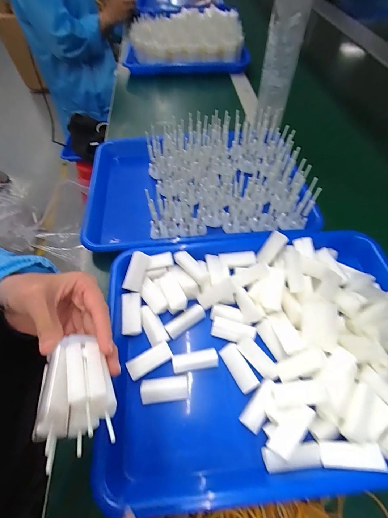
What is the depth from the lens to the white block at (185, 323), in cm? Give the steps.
Opposite edges: (167, 333), (203, 308)
Real span parallel to the image plane: about 4.8 cm
Apparent span = sqrt((203 - 167)^2 + (333 - 308)^2) = 44 px
Focal length: about 260 px
Distance from the camera = focal length * real span / apparent span = 260 * 4.8 / 44 = 28.4 cm
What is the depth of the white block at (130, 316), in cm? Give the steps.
Opposite edges: (131, 292), (131, 336)
Real span parallel to the image plane: about 4.8 cm
Apparent span = 336 - 292 = 44 px
Distance from the camera = focal length * real span / apparent span = 260 * 4.8 / 44 = 28.4 cm
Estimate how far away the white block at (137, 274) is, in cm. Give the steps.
Opposite edges: (143, 252), (130, 291)
Real span parallel to the image plane: about 4.8 cm
Apparent span = sqrt((143 - 130)^2 + (291 - 252)^2) = 41 px
Distance from the camera = focal length * real span / apparent span = 260 * 4.8 / 41 = 30.4 cm
